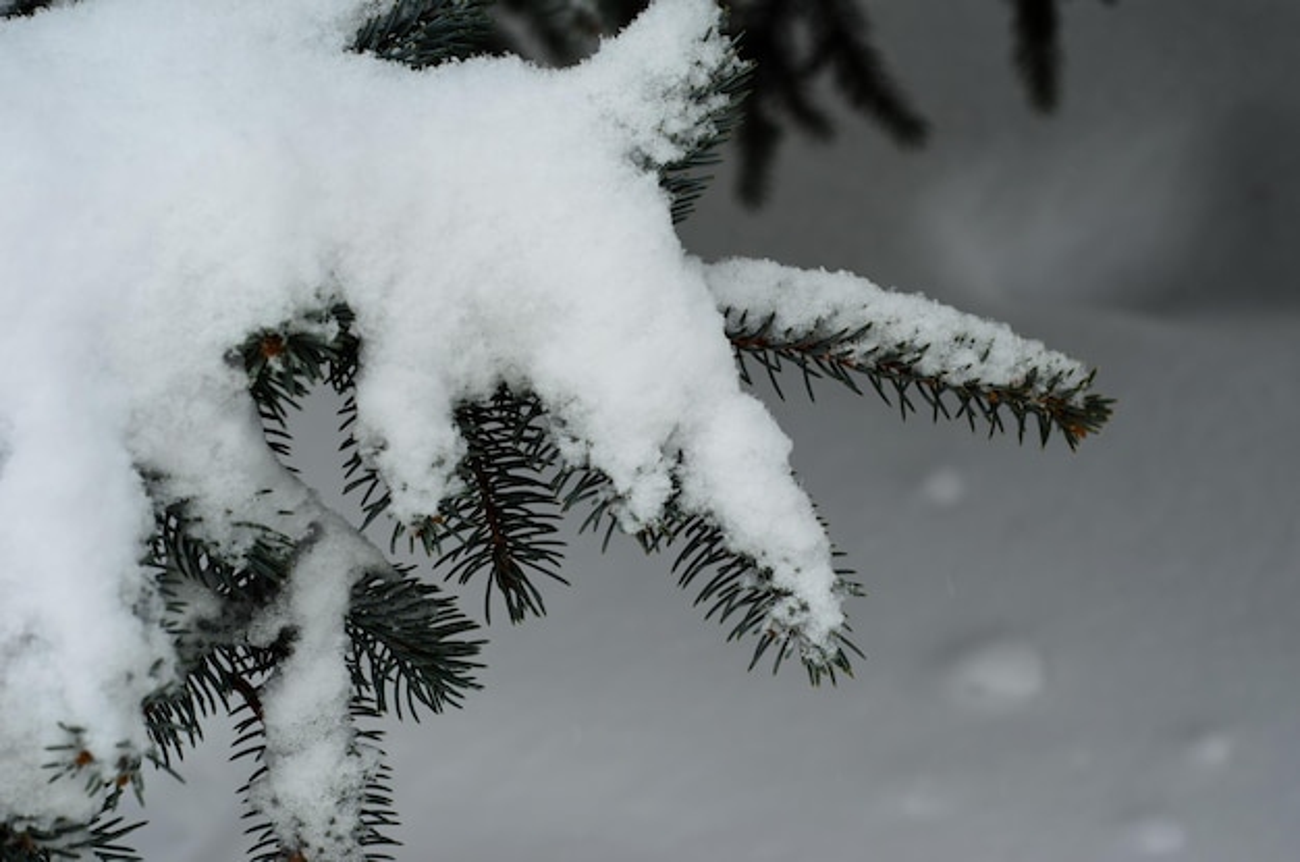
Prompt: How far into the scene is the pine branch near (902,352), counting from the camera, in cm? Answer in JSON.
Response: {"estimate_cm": 58.2}

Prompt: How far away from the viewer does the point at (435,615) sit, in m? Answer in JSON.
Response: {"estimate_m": 0.578}

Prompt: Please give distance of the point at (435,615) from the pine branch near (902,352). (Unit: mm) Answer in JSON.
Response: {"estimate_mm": 186}

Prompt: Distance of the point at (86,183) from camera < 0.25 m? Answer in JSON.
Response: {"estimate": false}

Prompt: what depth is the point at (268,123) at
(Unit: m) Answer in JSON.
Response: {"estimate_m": 0.530}

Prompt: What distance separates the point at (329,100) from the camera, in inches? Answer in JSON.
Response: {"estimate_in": 21.5}

